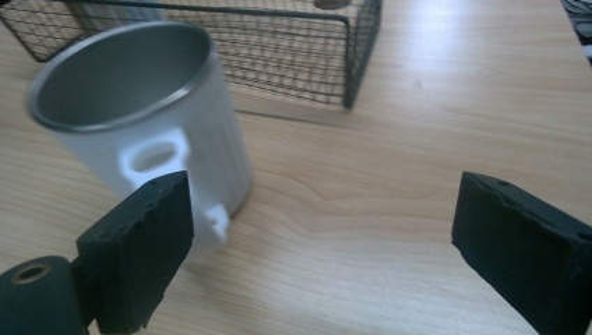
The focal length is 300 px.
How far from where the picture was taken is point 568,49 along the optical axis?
27.4cm

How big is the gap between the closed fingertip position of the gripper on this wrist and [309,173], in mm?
107

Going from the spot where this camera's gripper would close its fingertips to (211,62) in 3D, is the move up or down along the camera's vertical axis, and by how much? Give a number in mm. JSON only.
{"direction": "up", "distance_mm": 53}

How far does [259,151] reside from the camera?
23.8cm

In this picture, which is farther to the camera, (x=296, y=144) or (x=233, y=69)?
(x=233, y=69)

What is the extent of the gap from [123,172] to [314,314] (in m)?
0.118

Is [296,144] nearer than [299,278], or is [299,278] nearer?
[299,278]

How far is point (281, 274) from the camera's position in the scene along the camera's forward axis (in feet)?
0.580

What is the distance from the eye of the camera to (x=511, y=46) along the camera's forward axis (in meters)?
0.286

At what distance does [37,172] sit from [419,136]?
1.016 feet

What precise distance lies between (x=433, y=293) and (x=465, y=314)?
0.67 inches

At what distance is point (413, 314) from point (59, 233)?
23.4 centimetres

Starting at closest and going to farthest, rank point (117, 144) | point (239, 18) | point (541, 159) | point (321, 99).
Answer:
point (117, 144)
point (541, 159)
point (321, 99)
point (239, 18)

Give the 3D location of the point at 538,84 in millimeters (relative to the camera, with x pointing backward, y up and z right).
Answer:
(-251, 69, 202)

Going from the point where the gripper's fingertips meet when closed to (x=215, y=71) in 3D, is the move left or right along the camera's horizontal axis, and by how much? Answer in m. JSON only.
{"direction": "left", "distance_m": 0.045}

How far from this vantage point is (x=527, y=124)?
22.6 centimetres

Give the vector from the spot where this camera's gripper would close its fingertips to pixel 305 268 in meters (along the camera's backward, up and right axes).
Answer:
(-0.065, -0.053, -0.003)

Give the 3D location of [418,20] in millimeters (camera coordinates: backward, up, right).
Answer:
(-336, 164, 136)

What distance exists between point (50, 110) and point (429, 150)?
0.741ft

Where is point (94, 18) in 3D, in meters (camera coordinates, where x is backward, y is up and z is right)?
(-0.285, 0.140, -0.190)

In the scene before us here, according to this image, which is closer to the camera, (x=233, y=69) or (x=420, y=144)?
(x=420, y=144)

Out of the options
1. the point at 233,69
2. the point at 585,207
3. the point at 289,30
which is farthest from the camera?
the point at 289,30

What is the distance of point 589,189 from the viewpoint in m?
0.188

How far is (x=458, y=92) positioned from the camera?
25.5 centimetres

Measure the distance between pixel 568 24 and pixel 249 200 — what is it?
0.353 m

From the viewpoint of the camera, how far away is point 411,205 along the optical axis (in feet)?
0.638

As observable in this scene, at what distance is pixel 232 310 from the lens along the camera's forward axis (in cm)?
16.7
